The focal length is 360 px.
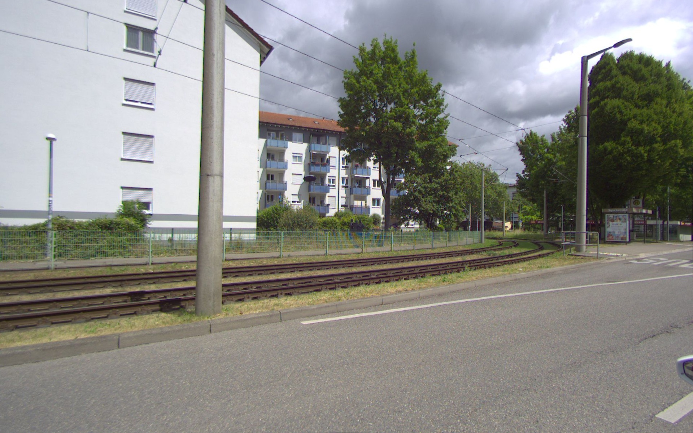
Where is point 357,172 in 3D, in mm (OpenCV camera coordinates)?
(1160, -6376, 50283)

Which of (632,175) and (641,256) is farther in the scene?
(632,175)

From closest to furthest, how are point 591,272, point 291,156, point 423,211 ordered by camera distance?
1. point 591,272
2. point 423,211
3. point 291,156

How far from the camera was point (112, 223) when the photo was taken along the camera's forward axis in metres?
13.5

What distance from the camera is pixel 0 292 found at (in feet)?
24.3

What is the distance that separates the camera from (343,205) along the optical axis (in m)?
51.1

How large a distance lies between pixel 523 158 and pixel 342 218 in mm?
32473

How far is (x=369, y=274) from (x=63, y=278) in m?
7.97

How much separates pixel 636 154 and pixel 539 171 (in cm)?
2656

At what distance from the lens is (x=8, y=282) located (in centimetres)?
854

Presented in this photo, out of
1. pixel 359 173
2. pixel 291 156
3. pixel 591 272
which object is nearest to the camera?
pixel 591 272

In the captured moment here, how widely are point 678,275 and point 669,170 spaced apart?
89.6 feet

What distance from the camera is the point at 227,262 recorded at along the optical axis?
13.2 metres

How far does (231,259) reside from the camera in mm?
13423

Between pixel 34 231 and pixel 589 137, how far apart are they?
3373 centimetres

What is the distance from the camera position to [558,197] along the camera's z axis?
48.3 metres

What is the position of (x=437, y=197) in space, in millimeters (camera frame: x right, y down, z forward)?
(8508, -1998, 34142)

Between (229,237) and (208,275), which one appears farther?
(229,237)

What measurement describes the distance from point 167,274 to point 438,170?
28.2 metres

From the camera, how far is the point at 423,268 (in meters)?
10.9

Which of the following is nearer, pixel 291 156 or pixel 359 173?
pixel 291 156

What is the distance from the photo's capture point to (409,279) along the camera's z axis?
27.9 feet

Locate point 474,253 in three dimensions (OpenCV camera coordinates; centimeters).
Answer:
(677, 176, 1919)
